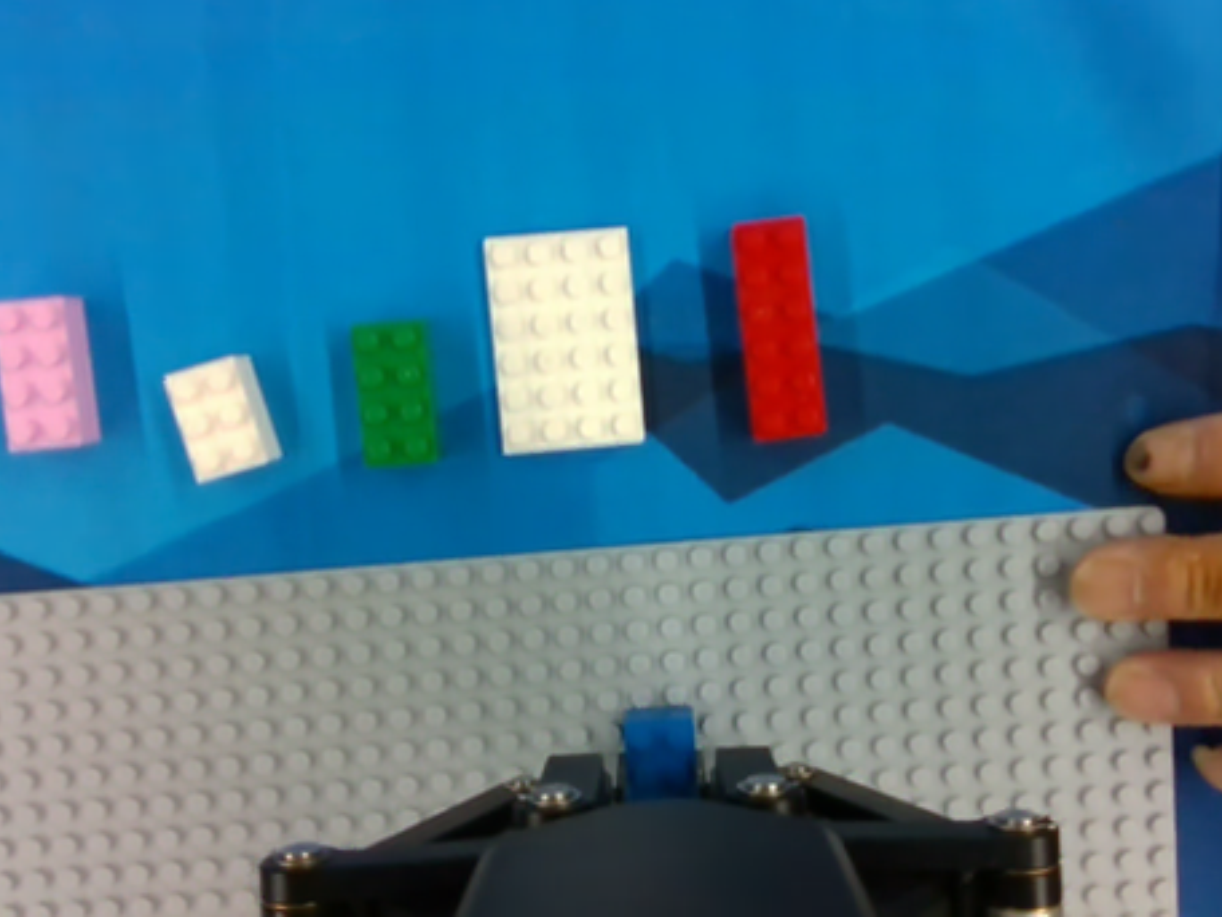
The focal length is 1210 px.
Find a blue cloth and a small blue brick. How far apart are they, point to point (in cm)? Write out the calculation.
Blue cloth: at (341, 113), depth ≈ 27.0 cm
Small blue brick: at (660, 741), depth ≈ 27.2 cm
Difference across the image ≈ 15.7 cm
Depth difference = 27.2 - 27.0 = 0.2 cm
Distance = √(difference across the image² + depth difference²) = √(15.7² + 0.2²) = 15.7 cm
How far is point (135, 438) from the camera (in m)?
0.28
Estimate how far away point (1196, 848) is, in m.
0.29
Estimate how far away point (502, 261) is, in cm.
27.0
